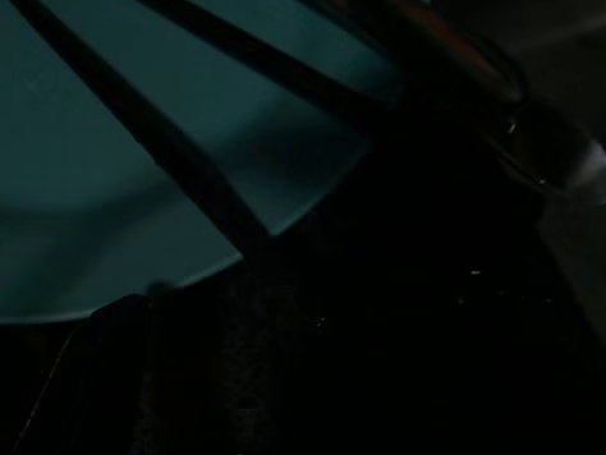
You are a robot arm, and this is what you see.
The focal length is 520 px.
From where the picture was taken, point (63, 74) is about 16 centimeters away.
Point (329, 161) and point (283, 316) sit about 4 centimeters from each other.
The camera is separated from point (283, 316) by 13 centimeters.
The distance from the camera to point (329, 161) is 13 centimeters.
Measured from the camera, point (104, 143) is 15 centimeters away.
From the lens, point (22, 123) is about 16 centimeters away.
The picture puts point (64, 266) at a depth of 13 centimeters.
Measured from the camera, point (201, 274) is 11 centimeters away.
